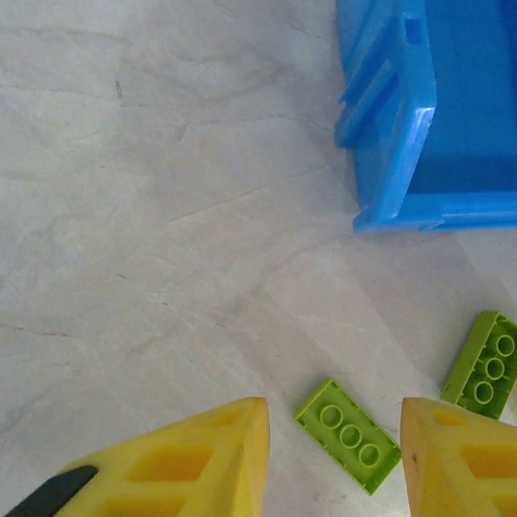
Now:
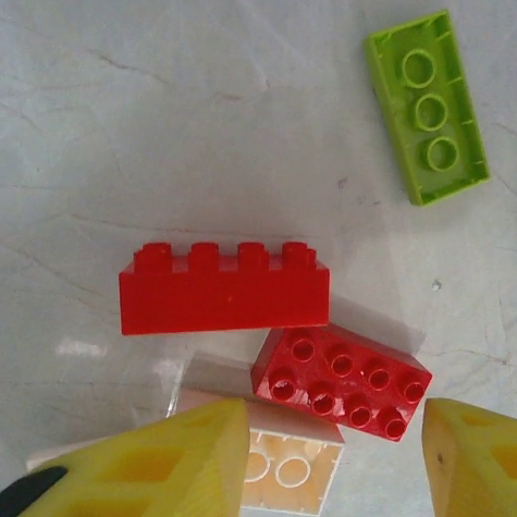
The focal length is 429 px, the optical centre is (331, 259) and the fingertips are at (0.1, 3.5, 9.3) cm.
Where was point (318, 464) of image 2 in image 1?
out of view
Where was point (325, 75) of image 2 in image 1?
[278, 440]
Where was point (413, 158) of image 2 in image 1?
[352, 467]
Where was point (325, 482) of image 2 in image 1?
out of view
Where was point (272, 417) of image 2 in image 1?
out of view
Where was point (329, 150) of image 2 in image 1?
[300, 483]
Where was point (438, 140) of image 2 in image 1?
[363, 449]
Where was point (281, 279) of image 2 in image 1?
out of view
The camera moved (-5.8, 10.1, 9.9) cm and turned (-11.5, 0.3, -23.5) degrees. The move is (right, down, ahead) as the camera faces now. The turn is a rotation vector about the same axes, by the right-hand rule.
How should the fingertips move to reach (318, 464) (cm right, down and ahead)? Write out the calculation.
In image 1: out of view, so can't triangulate
Estimated depth ~ 16.3 cm
Right of the camera = (x - centre x) * depth / focal length = (318 - 331) * 16.3 / 429 = -0.5 cm
Down from the camera = (y - centre y) * depth / focal length = (464 - 259) * 16.3 / 429 = 7.8 cm
From the fingertips = (right, down, depth) - fingertips = (-0.5, 7.8, 16.3) - (0.1, 3.5, 9.3) = (-0.6, 4.3, 7.0) cm
Between the fingers? no
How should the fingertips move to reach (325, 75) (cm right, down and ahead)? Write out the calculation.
In image 1: (278, 440)
Lens distortion: small
Corrected for the turn = (278, 440) rotated by (11.5, -0.3, 23.5) degrees = (231, 314)
Disparity in y = 314 - 75 = 239 px
Pixels from centre = 314 - 259 = 55 px
Depth = (focal length * move down - pixels from centre * move ahead) / disparity = (429 * 10.1 - 55 * 9.9) / 239 = (4332.9 - 544.5) / 239 = 3788.4 / 239 = 15.9 cm
Right of the camera = (x - centre x) * depth / focal length = (325 - 331) * 15.9 / 429 = -0.2 cm
Down from the camera = (y - centre y) * depth / focal length = (75 - 259) * 15.9 / 429 = -6.8 cm
From the fingertips = (right, down, depth) - fingertips = (-0.2, -6.8, 15.9) - (0.1, 3.5, 9.3) = (-0.3, -10.3, 6.6) cm
Between the fingers? no
